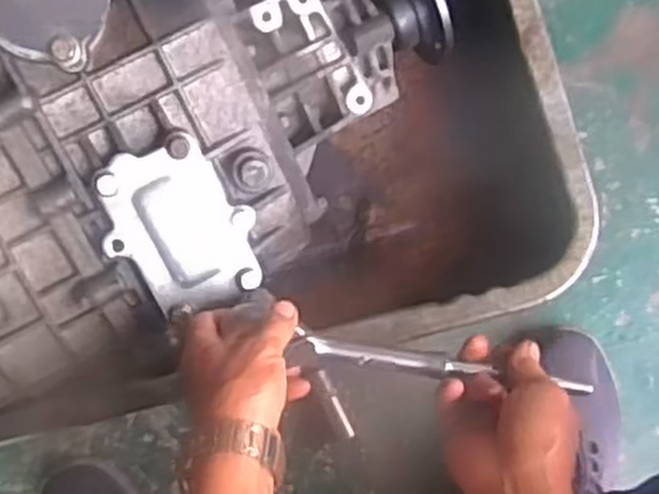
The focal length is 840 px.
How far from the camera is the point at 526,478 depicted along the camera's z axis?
1.505ft

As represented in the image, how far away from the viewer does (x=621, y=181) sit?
0.748 m

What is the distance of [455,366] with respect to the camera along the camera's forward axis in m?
0.544

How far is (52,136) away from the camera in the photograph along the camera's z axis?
0.560m

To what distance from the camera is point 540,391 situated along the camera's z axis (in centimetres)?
50.0

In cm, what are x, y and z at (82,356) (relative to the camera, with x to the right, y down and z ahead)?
(-18.0, 8.0, 60.4)

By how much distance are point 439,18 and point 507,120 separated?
0.356 feet

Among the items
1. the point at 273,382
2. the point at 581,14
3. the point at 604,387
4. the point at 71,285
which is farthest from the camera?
the point at 581,14

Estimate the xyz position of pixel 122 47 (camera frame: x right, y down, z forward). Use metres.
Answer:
(-0.140, -0.135, 0.567)

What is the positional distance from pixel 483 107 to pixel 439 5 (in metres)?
0.117

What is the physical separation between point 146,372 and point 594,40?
0.492 m

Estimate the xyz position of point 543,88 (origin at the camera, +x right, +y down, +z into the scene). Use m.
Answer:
(0.163, -0.121, 0.648)

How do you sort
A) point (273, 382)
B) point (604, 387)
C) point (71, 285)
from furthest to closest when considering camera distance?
point (604, 387) > point (71, 285) > point (273, 382)

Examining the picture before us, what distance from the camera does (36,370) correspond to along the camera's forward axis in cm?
60.3

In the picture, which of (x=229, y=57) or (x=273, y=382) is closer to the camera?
(x=273, y=382)

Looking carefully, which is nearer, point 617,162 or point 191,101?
point 191,101

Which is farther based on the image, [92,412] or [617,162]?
[617,162]

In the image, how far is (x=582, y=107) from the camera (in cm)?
75.3

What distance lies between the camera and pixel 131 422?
28.29 inches

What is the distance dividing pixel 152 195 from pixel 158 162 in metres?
0.023

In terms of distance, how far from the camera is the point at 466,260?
2.364ft

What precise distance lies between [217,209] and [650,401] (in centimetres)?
41.8

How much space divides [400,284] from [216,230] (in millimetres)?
202
